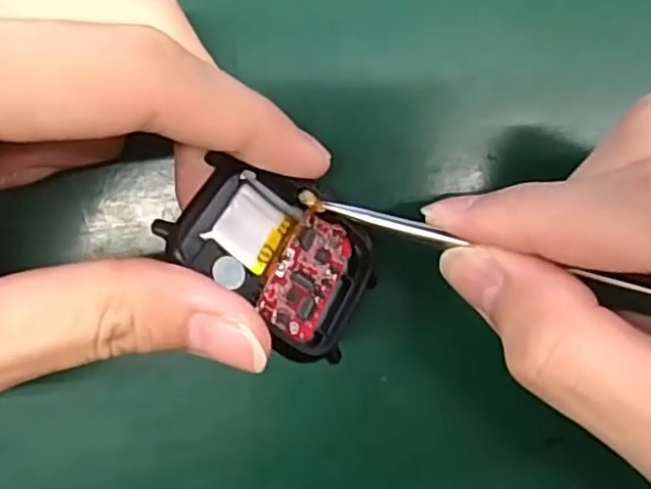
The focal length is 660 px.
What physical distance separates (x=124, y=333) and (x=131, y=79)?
0.153 ft

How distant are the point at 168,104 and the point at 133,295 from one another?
3.6cm

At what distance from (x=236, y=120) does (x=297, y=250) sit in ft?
0.11

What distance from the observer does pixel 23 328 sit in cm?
11.9

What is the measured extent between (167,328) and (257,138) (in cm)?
4.2

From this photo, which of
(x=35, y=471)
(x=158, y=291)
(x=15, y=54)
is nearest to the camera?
(x=15, y=54)

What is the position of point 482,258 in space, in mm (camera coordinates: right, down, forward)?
(33, 3, 138)

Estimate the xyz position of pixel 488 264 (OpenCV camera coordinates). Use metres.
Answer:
(0.034, 0.004, 0.137)

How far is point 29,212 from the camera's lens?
17.1 centimetres

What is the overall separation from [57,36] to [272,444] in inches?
4.40

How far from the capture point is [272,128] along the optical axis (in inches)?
5.38

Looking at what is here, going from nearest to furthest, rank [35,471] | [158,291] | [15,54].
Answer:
[15,54] → [158,291] → [35,471]

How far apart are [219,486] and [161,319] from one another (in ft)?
0.22

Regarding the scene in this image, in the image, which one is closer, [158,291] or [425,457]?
[158,291]

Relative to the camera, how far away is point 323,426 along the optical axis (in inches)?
6.75

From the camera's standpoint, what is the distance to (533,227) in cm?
12.8

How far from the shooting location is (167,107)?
0.12 meters

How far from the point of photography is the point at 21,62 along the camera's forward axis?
0.10 m

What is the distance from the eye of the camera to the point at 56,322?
121 millimetres

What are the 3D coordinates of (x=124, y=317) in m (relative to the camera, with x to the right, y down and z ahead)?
(-0.038, 0.014, 0.123)

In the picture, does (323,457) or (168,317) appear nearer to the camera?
(168,317)

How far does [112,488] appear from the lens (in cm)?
16.7
